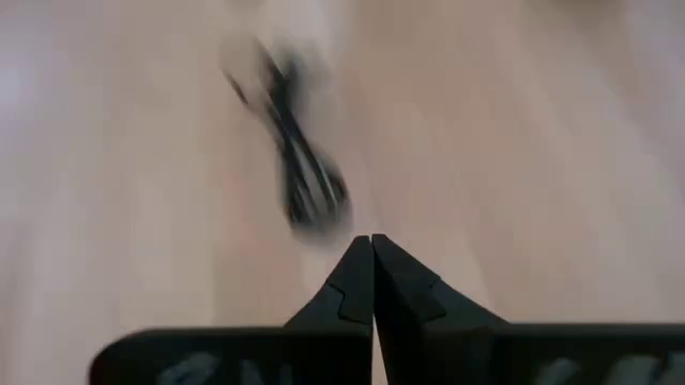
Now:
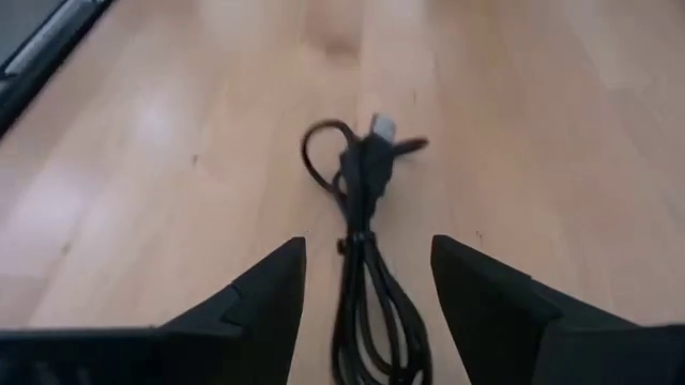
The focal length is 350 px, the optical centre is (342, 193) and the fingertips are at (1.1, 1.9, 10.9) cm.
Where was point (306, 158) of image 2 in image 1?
[231, 79]
